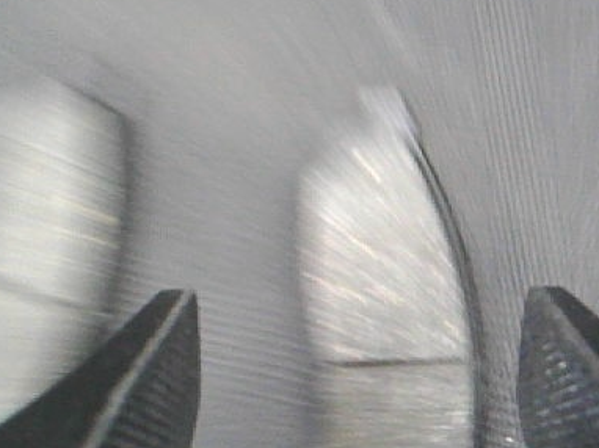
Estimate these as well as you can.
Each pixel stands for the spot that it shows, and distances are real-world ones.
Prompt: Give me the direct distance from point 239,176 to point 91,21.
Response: 6.2 centimeters

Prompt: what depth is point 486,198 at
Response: 18.3 centimeters

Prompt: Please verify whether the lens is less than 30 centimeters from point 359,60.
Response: yes

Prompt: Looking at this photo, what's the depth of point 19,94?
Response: 22.1 centimeters

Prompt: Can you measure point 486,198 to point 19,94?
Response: 13.2 centimeters

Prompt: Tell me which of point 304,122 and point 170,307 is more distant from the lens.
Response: point 304,122

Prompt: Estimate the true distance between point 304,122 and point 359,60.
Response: 2.1 centimeters

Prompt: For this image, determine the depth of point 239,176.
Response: 20.2 centimeters

